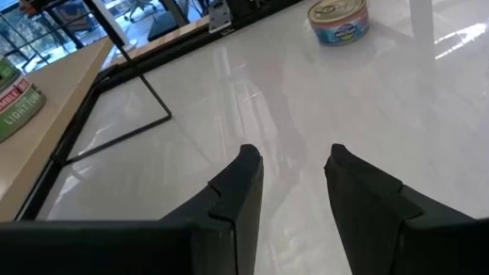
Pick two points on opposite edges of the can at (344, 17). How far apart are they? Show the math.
Physical size ≈ 7.7 cm
Edge pixels: (312, 28), (367, 10)
Size in pixels = √((367 - 312)² + (28 - 10)²) = 58 px
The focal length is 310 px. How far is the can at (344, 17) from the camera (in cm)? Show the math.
Depth = focal length · physical size / size in pixels = 310 · 7.7 / 58 = 41.2 cm
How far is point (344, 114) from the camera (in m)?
0.34
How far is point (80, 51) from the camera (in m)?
0.39
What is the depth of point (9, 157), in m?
0.23
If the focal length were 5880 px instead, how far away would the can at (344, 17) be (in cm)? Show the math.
Depth = focal length · physical size / size in pixels = 5880 · 7.7 / 58 = 780.6 cm
